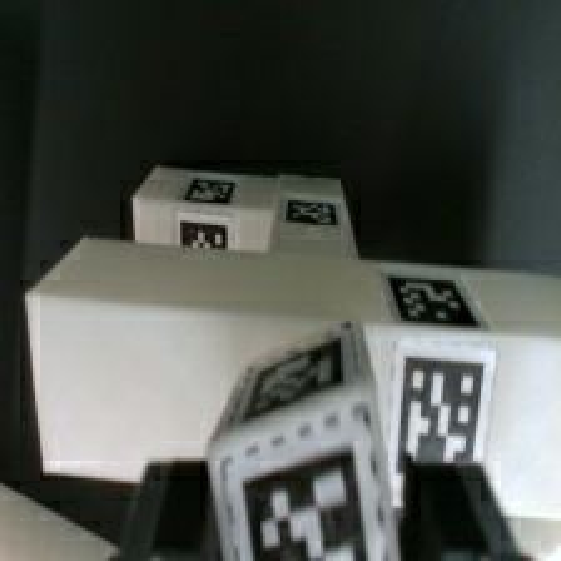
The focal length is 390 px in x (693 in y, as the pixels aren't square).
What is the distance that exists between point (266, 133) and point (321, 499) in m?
0.139

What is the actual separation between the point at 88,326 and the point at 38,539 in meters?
0.169

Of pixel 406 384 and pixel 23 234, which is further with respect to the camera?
pixel 23 234

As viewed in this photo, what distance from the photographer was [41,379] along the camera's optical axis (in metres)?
0.108

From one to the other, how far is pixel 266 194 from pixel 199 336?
0.274 feet

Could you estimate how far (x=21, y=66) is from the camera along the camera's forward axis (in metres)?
0.191

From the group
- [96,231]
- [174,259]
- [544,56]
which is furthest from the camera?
[96,231]

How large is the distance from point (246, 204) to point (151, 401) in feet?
0.254

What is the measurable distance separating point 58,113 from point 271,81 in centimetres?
10.5

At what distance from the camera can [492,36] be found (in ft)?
0.590

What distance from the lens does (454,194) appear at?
19.4cm

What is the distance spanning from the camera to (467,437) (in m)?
0.105

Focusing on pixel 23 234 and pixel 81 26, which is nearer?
pixel 81 26

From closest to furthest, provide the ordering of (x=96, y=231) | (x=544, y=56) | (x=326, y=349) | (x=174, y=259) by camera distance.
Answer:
1. (x=326, y=349)
2. (x=174, y=259)
3. (x=544, y=56)
4. (x=96, y=231)

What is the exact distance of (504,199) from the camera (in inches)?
7.61

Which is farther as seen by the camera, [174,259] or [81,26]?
[81,26]

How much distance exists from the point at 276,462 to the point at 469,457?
63 millimetres

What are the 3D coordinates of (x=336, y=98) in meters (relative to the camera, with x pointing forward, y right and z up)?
(0.188, 0.025, 0.047)

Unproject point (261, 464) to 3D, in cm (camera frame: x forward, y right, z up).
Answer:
(7.0, -0.4, -1.9)

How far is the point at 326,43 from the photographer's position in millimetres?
184

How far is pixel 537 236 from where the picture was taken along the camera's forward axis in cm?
19.6

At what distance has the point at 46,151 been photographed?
198mm

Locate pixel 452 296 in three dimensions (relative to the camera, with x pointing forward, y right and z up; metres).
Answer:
(0.113, 0.048, -0.003)
